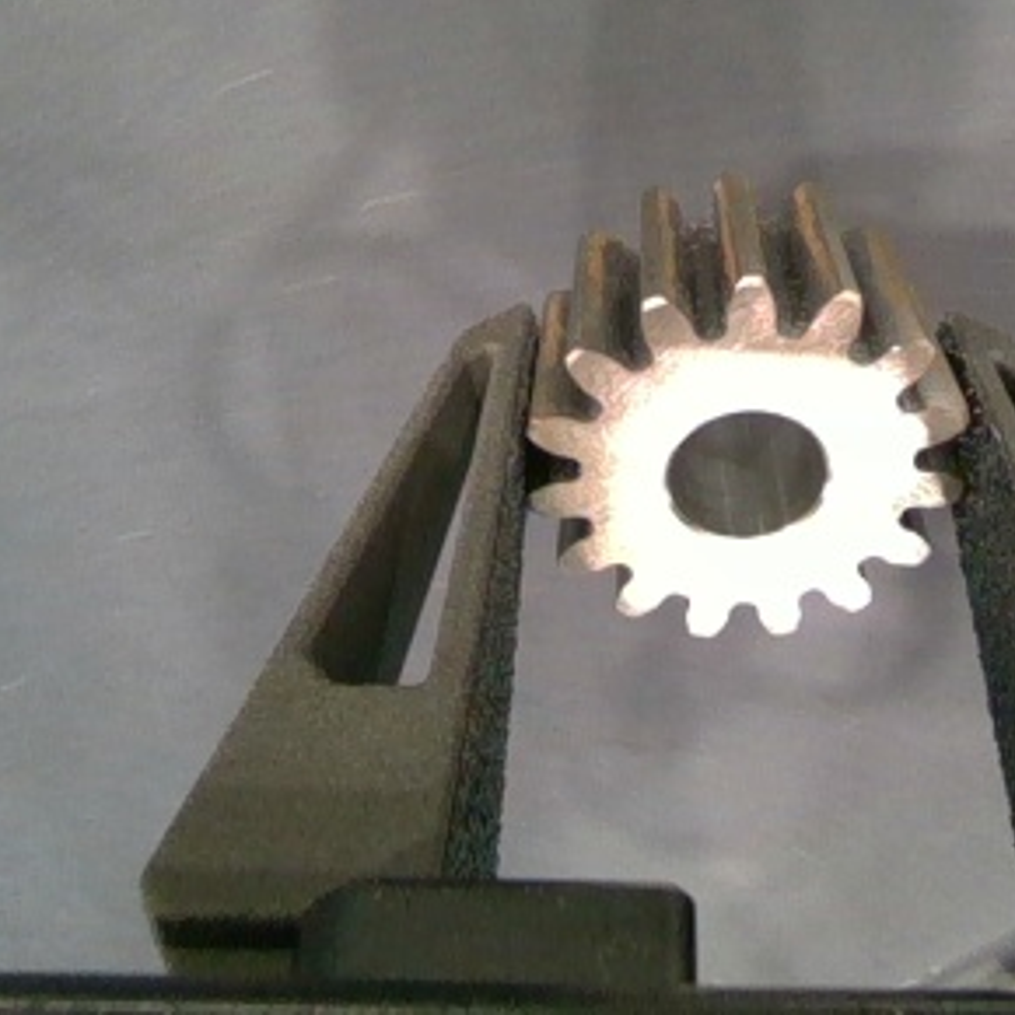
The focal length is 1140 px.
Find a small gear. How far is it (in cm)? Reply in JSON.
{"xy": [750, 397], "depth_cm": 10.4}
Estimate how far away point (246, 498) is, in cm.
17.2
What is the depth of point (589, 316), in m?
0.106
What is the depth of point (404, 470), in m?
0.094
